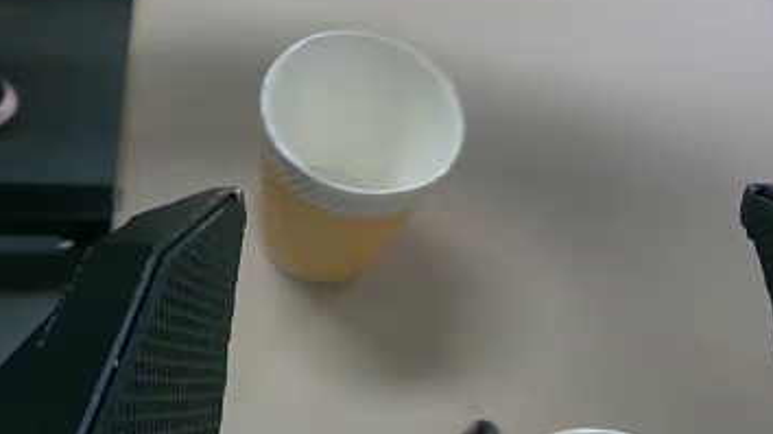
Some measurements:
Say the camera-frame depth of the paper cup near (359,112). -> 35 centimetres
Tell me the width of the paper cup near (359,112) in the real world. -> 7 centimetres
